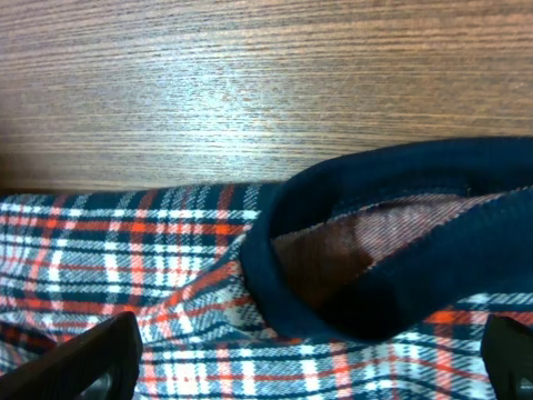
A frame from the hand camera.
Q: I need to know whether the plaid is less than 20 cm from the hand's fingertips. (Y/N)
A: Y.
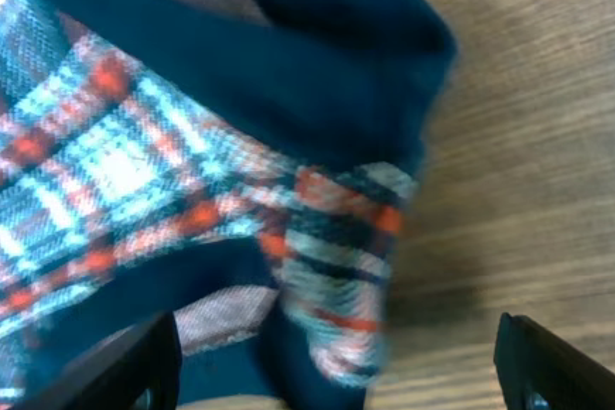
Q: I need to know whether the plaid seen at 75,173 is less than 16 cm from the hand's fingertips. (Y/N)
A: Y.
